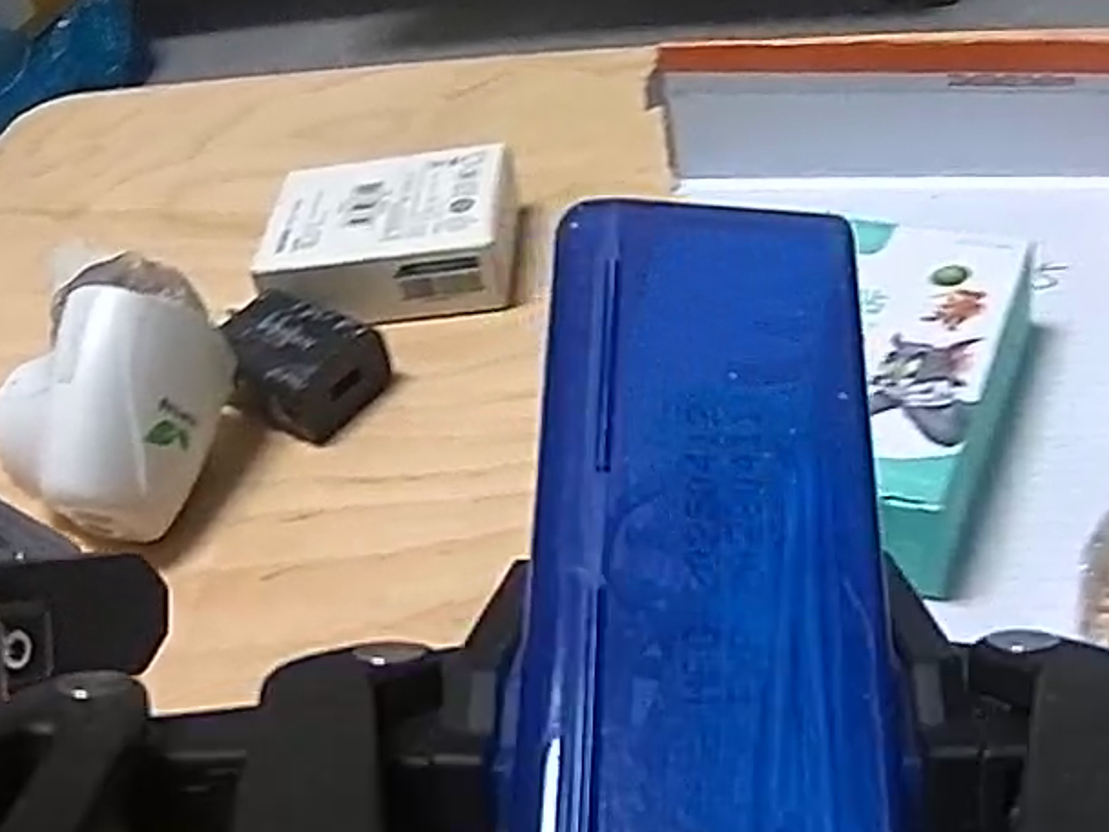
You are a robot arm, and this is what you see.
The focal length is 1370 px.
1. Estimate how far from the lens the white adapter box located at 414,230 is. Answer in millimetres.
401 millimeters
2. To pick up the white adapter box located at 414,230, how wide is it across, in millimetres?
81 millimeters
